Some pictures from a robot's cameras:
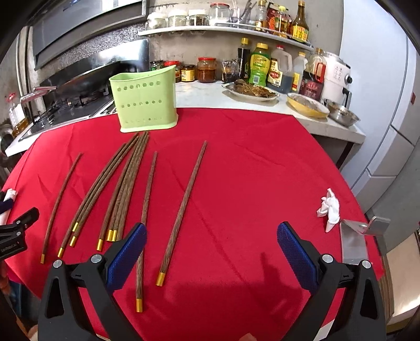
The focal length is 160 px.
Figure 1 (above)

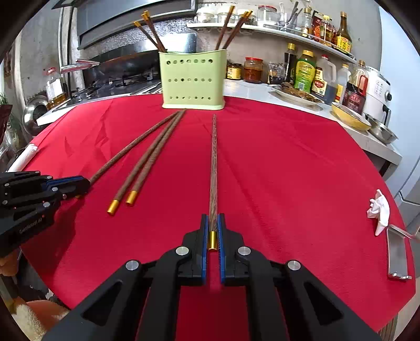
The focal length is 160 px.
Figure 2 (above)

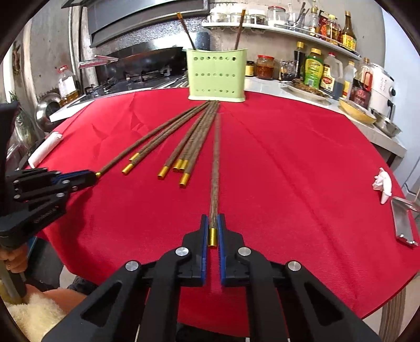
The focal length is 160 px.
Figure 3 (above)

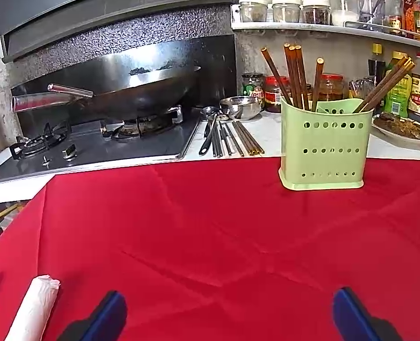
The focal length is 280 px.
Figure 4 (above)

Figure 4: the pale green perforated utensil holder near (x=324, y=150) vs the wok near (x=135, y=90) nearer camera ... pale green perforated utensil holder
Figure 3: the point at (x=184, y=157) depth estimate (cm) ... 19.2
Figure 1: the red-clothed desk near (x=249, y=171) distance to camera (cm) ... 26.1
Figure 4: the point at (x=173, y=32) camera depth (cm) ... 84.7
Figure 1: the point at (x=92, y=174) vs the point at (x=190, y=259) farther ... point at (x=92, y=174)
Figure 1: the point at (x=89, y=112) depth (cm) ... 43.7
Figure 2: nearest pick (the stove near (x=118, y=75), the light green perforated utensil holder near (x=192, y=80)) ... light green perforated utensil holder
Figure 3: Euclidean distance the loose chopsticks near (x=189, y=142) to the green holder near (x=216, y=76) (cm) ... 21.7
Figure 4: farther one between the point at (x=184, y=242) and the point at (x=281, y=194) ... point at (x=281, y=194)
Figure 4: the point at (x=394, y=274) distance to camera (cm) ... 24.6
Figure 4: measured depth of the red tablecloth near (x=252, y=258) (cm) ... 30.2
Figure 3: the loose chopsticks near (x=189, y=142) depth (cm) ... 21.6
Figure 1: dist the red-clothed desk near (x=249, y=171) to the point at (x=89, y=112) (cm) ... 60.2
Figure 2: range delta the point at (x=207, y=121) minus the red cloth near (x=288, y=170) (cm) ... 9.1
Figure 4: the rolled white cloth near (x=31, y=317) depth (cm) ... 21.4
